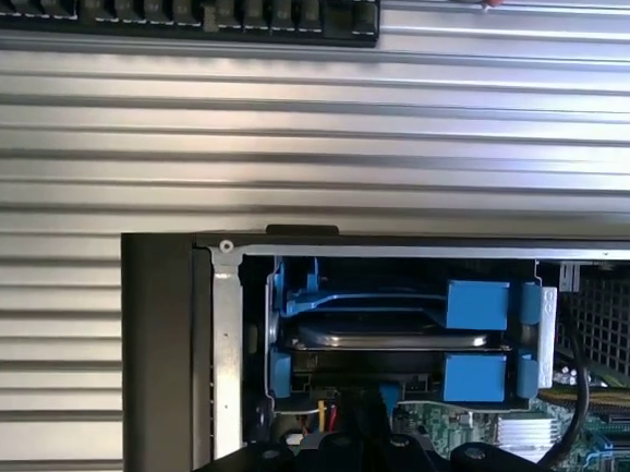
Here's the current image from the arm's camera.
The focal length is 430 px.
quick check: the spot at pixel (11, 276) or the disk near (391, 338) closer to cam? disk near (391, 338)
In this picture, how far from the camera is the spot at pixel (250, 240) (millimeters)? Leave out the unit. 163
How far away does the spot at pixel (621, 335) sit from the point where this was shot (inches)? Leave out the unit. 8.1
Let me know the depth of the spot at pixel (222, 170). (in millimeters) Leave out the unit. 335
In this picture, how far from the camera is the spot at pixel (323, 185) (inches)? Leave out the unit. 13.3
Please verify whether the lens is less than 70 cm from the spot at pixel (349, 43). yes
